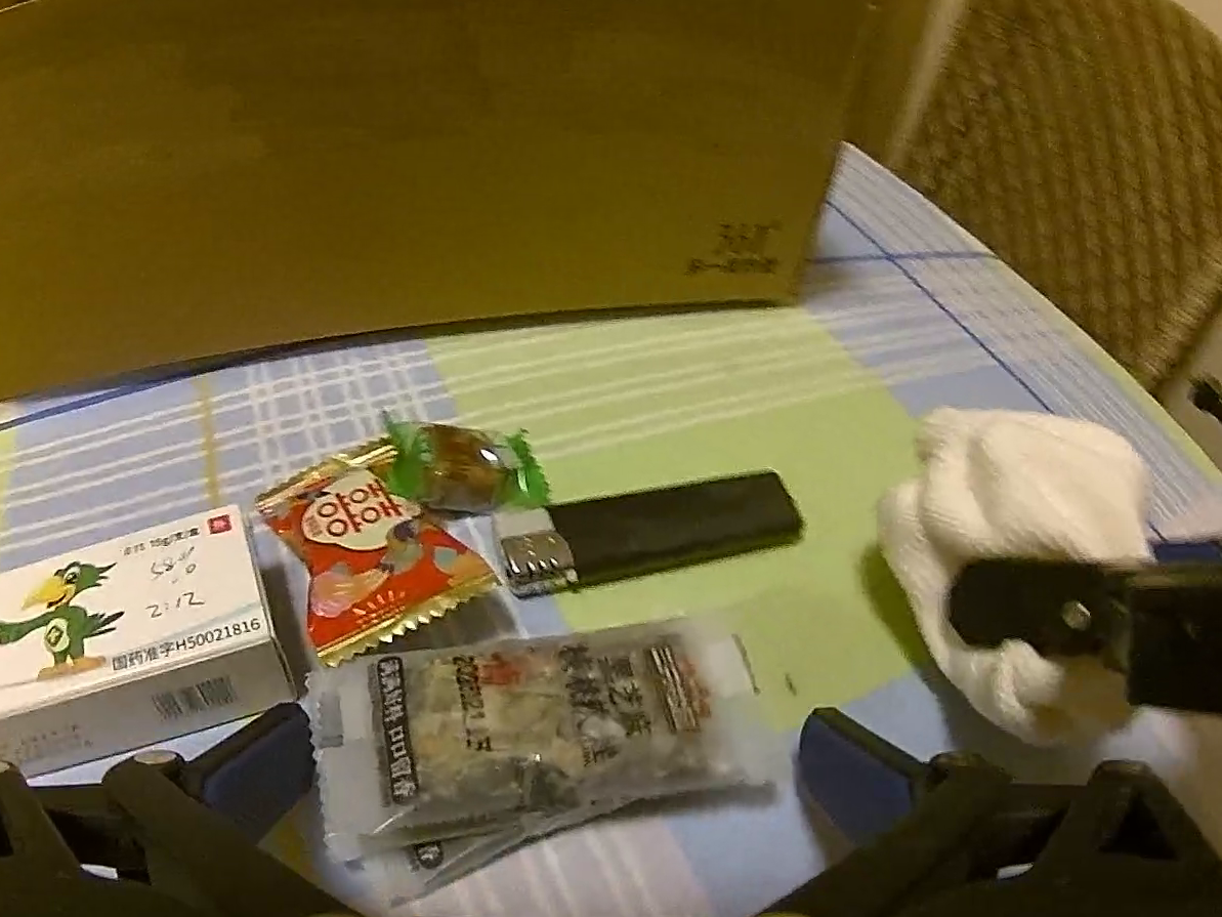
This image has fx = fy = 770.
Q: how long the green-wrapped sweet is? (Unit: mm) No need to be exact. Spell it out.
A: Forty millimetres
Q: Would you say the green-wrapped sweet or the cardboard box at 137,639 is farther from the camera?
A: The green-wrapped sweet
